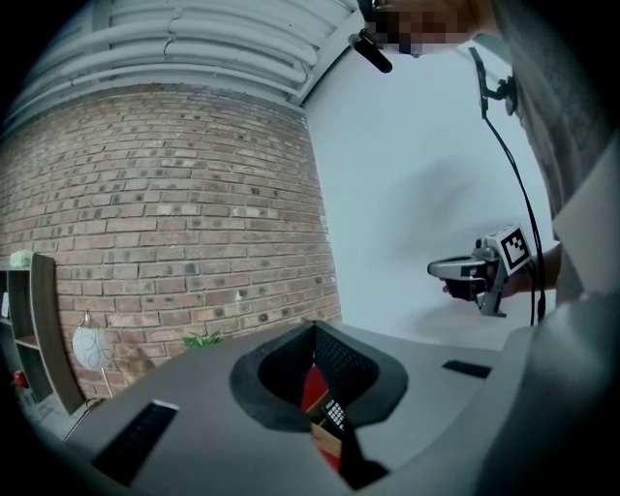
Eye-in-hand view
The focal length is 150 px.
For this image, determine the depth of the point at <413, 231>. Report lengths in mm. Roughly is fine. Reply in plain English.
Close to 500mm.

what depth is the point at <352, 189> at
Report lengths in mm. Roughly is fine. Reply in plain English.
The camera is 731mm from the point at <352, 189>.

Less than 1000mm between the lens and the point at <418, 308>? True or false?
True

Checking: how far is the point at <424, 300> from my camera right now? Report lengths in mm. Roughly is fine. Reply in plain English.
459mm from the camera.

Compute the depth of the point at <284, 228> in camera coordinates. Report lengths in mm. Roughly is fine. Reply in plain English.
It's about 719mm away.

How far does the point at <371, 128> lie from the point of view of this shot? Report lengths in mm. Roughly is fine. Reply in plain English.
Looks like 594mm.

